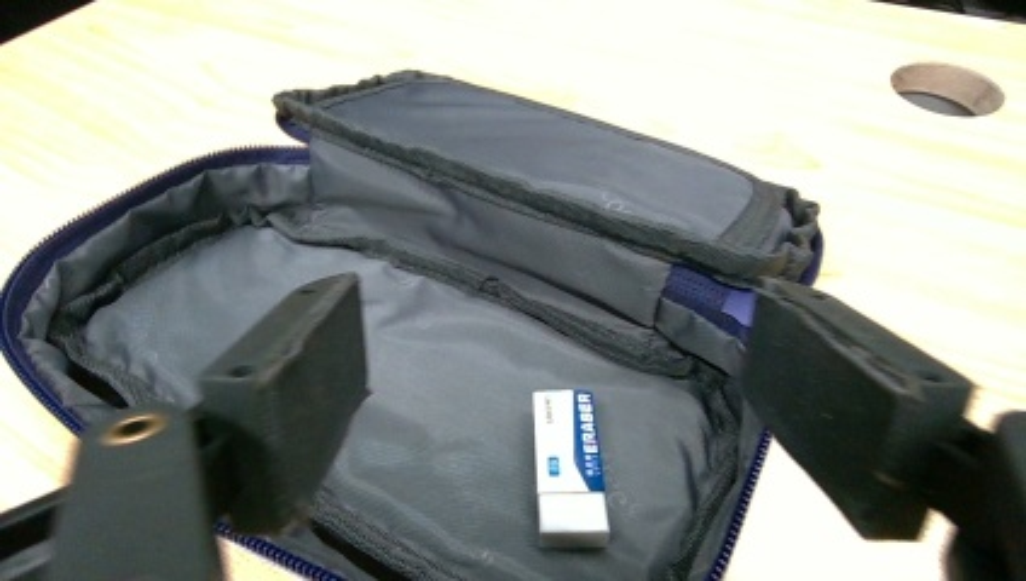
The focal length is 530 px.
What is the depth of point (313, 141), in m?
0.208
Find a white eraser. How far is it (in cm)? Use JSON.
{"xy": [567, 453], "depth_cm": 15.2}
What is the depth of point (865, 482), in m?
0.069
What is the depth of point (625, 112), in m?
0.269
